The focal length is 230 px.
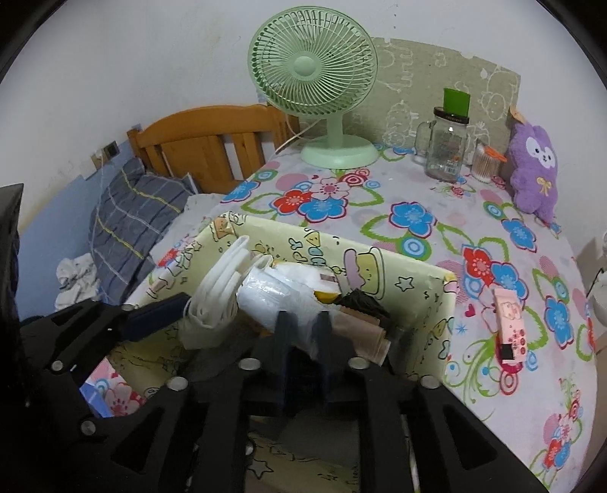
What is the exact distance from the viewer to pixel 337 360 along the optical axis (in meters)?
0.082

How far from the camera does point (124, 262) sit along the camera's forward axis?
650mm

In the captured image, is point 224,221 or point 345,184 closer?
point 224,221

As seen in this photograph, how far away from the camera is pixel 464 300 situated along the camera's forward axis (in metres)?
0.213

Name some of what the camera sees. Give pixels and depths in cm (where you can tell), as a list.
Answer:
- yellow cartoon-print box [379, 261]: 15.0 cm
- cotton-swab tub [486, 163]: 34.6 cm
- glass jar mug [447, 147]
- purple plush toy [533, 166]
- pink packet [510, 322]
- white plastic bag [216, 295]: 13.2 cm

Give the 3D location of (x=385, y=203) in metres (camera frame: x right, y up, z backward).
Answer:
(0.132, 0.089, -0.343)

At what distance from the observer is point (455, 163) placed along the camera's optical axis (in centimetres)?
33.8

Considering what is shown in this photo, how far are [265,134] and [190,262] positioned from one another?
23.37 inches

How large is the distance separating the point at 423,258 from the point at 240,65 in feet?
2.208

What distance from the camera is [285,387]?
0.070 m

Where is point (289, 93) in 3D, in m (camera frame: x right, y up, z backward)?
(-0.020, 0.271, -0.310)

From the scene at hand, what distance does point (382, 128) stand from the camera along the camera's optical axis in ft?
1.589

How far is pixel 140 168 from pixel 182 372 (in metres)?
1.149

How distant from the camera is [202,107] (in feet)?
2.002

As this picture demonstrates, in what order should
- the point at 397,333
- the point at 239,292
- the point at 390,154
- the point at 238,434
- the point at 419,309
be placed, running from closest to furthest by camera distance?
the point at 238,434
the point at 239,292
the point at 419,309
the point at 397,333
the point at 390,154

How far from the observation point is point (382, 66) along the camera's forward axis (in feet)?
1.205

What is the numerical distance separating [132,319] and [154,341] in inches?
2.11

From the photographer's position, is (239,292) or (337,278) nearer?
(239,292)
